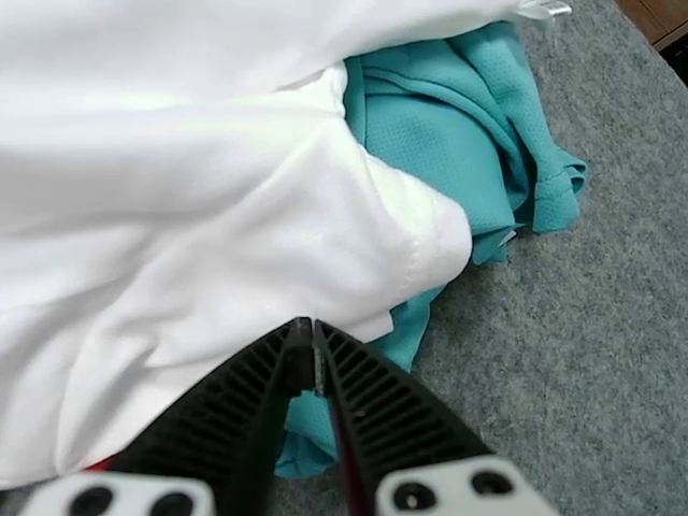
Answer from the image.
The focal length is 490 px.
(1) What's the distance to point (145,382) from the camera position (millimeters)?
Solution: approximately 135 millimeters
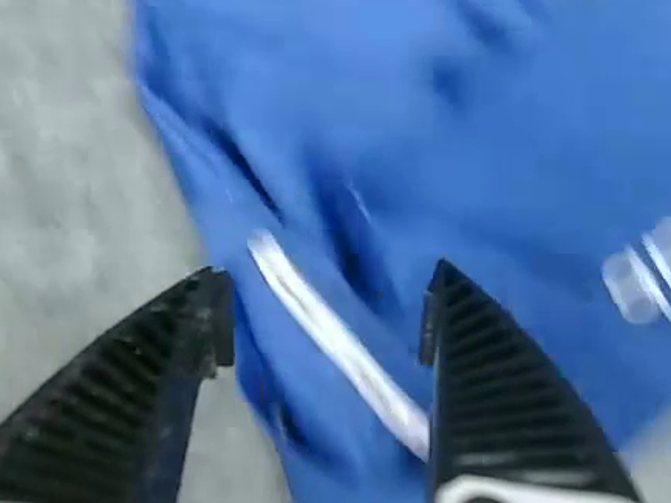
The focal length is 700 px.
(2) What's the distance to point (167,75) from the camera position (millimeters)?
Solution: approximately 188 millimeters
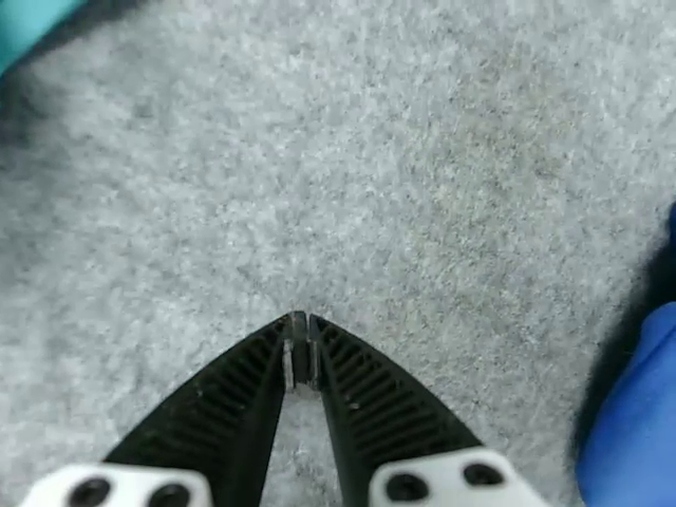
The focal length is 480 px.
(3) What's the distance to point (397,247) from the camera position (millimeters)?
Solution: approximately 139 millimeters
